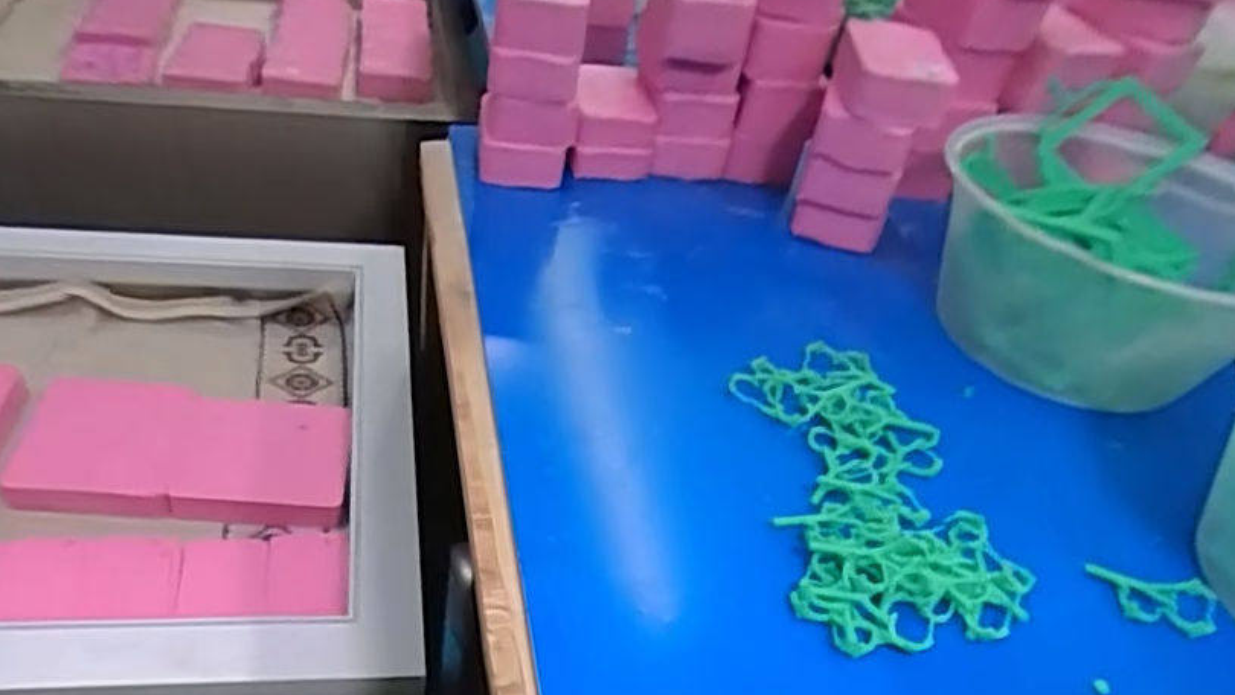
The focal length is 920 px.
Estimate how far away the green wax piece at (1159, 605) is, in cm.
32.2
